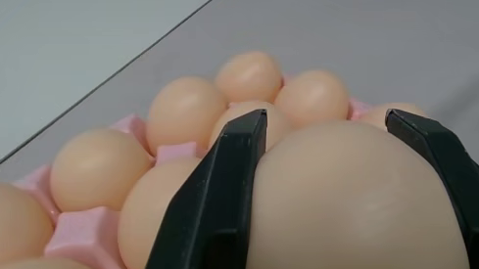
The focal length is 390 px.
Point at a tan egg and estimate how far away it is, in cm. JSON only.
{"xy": [356, 229], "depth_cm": 6.3}
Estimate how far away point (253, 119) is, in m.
0.09
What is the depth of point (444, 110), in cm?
25.1
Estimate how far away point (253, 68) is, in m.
0.22
